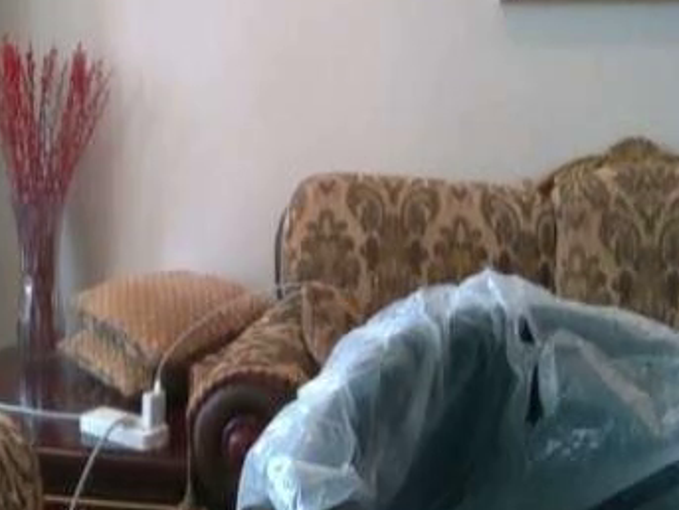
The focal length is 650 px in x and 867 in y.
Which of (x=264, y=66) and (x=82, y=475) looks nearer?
(x=82, y=475)

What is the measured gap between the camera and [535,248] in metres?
1.870

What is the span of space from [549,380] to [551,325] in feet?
0.068

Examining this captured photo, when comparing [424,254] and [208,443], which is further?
[424,254]

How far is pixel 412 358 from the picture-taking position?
0.791 feet

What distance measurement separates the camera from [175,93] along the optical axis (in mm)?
2147

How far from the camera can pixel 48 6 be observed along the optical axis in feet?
7.011

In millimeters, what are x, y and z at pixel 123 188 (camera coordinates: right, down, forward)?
(-755, -175, 2164)

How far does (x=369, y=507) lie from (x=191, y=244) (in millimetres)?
2026

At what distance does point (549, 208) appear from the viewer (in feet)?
6.243

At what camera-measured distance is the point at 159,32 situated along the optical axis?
2.139 metres

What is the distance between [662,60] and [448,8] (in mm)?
661

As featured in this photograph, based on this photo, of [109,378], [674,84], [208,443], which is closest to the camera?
[208,443]

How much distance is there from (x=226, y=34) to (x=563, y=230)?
114.5 centimetres

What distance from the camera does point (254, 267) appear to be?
7.101ft

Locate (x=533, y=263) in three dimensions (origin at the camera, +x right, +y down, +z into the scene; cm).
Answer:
(51.4, 2.0, 181.2)

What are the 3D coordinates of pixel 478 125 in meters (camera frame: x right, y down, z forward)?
(0.431, -0.310, 2.143)

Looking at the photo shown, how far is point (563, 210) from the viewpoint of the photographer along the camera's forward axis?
1.896 m

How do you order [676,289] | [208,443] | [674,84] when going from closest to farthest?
1. [208,443]
2. [676,289]
3. [674,84]

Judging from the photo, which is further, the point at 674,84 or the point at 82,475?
the point at 674,84

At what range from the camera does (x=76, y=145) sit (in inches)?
80.80

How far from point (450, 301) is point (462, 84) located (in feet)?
6.404

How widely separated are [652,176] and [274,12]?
1187mm
